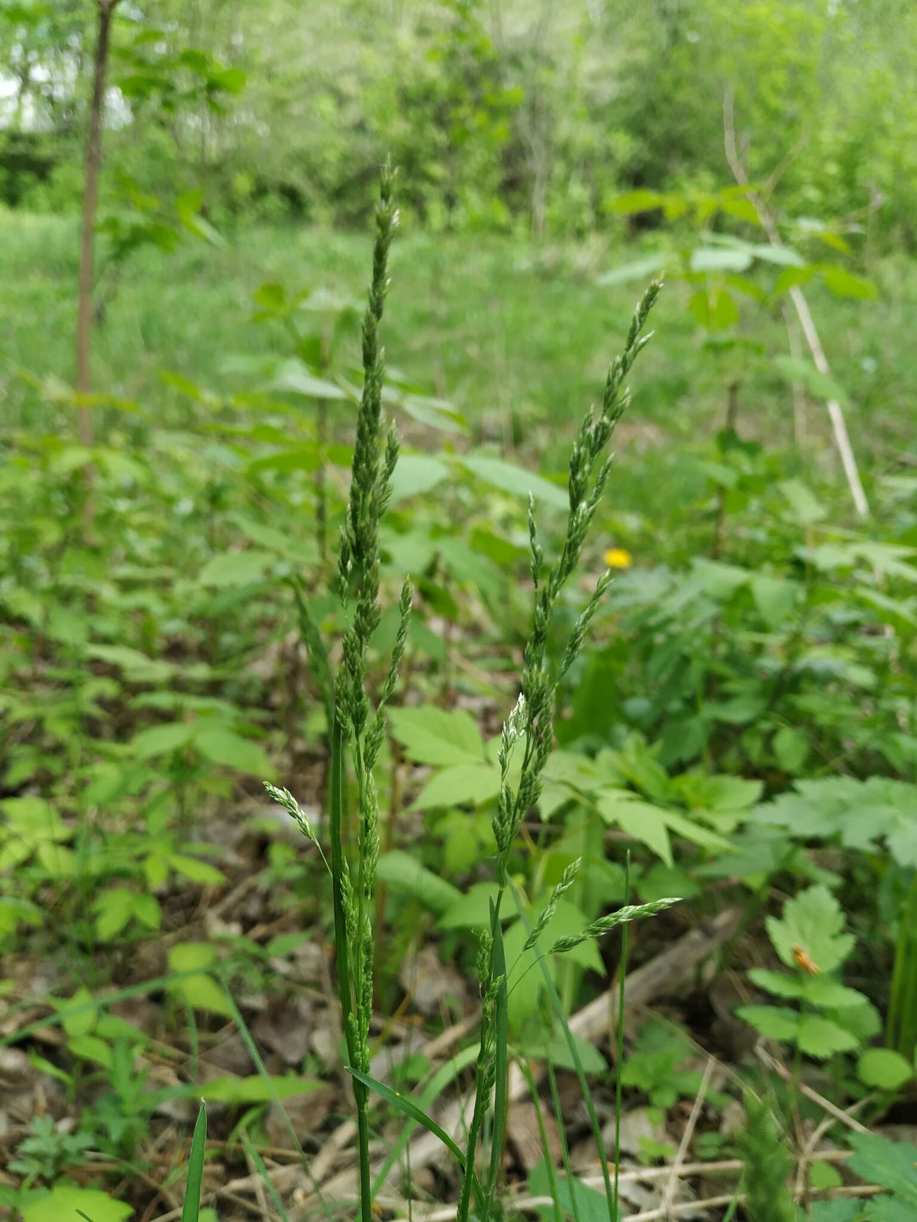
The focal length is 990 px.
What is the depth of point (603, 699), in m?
0.648
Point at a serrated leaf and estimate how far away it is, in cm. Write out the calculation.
Location: (811, 930)
Endpoints: (784, 909), (846, 956)
Size in the image = √((846 − 784)² + (956 − 909)²) = 78 px
True size ≈ 3.5 cm
Depth = focal length × true size / size in the image = 990 × 3.5 / 78 = 44.4 cm
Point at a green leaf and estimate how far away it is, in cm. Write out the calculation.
Location: (409, 1111)
Endpoints: (347, 1065), (464, 1155)
Size in the image = √((464 − 347)² + (1155 − 1065)²) = 148 px
True size ≈ 3.9 cm
Depth = focal length × true size / size in the image = 990 × 3.9 / 148 = 26.1 cm
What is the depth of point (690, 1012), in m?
0.541
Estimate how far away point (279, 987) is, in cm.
56.1
